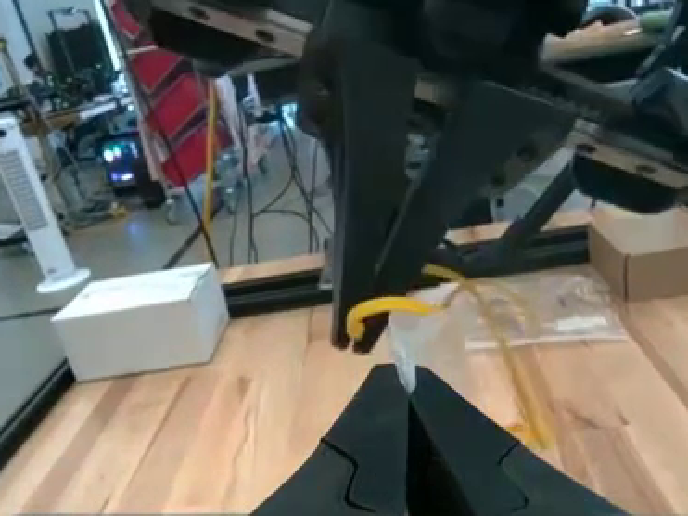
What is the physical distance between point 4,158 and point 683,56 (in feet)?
10.222

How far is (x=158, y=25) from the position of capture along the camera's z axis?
0.620 ft

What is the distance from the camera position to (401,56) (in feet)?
0.507

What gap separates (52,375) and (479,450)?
0.684 m

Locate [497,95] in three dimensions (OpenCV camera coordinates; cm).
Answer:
(3.9, -4.1, 15.4)

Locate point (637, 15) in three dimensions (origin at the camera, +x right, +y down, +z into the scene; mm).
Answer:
(496, -409, 1027)

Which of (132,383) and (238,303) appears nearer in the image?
(132,383)

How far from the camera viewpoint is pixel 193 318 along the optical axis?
632 millimetres

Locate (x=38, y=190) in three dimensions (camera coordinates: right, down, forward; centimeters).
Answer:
(-154.6, -33.9, 306.2)

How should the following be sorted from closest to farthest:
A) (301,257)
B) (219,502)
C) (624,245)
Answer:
(219,502), (624,245), (301,257)

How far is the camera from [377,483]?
0.062 m

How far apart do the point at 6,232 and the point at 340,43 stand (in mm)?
4349

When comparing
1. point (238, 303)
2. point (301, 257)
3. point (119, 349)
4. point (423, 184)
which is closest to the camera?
point (423, 184)

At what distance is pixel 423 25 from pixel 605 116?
5.8 cm

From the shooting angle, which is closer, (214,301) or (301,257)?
(214,301)

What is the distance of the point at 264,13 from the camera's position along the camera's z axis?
174 millimetres

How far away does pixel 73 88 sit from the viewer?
167.14 inches

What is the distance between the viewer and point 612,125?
0.173 m

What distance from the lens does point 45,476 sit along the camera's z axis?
1.692 feet

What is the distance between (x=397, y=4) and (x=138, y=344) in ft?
1.831

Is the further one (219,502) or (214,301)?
(214,301)

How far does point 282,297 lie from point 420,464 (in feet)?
2.156

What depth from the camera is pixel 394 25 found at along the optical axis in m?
0.165
